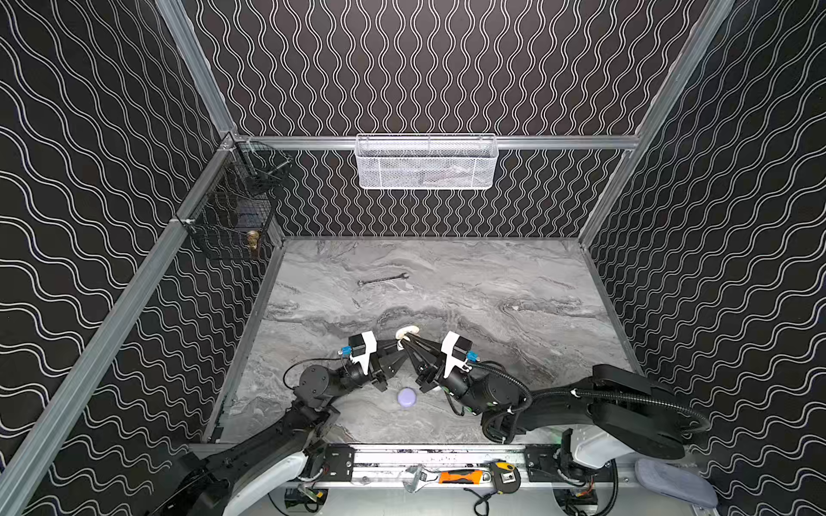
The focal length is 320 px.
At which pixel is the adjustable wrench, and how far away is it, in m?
(411, 477), 0.737 m
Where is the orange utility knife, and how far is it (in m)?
(476, 477), 0.734 m
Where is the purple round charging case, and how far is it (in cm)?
(407, 397), 84.5 cm
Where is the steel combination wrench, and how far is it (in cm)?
(402, 274), 111.8 cm
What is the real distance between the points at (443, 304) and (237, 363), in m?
0.658
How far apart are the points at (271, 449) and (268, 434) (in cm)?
2.8
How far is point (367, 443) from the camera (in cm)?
79.4
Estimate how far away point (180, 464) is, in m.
0.447
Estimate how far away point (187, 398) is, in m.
0.767
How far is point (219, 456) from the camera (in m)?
0.481
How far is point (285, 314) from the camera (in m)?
1.027
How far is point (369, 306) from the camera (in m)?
1.043
